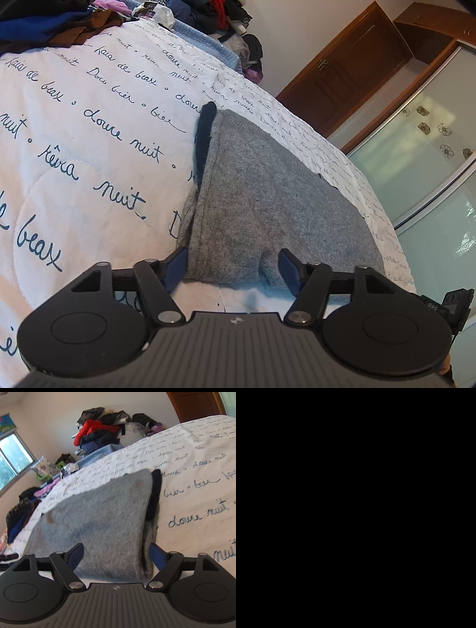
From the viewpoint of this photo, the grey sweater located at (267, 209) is 9 inches away.
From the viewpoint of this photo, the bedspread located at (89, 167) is 6 inches away.
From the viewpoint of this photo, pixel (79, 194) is 5 inches away.
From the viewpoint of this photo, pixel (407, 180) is 42 inches away.
